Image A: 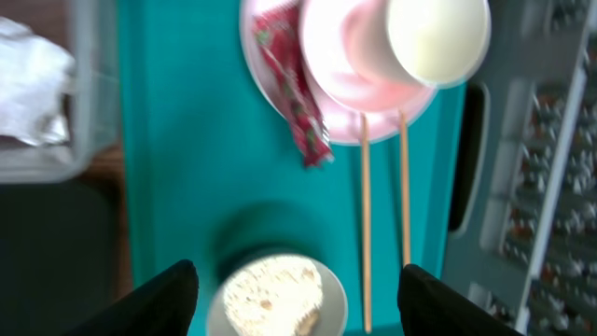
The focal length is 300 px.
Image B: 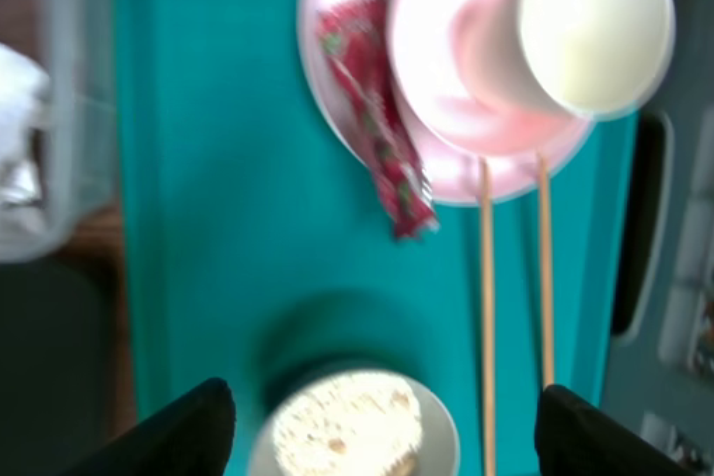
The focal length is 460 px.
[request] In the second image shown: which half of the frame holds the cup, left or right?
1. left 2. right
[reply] 2.
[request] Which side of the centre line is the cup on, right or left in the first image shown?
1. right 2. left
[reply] 1.
